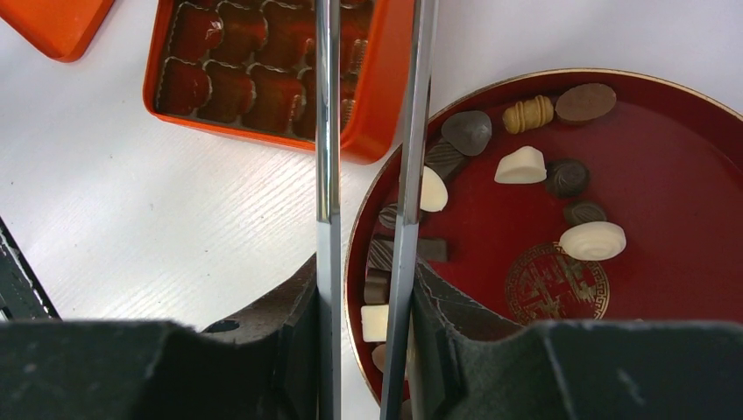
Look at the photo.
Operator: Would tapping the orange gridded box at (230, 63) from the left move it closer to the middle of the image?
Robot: yes
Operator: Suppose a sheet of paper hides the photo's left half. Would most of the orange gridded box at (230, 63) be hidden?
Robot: yes
